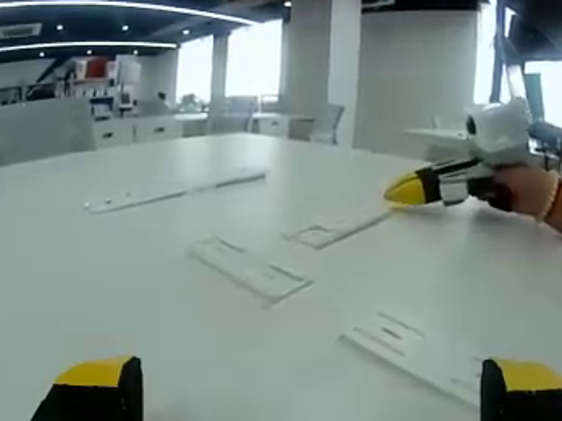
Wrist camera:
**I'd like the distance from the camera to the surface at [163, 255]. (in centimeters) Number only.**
30

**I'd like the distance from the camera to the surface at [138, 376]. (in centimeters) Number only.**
10

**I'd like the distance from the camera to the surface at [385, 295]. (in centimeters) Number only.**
23

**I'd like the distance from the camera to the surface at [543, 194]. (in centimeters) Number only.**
33

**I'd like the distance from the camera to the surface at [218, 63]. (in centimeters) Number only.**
593

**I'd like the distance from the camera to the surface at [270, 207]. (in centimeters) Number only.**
46

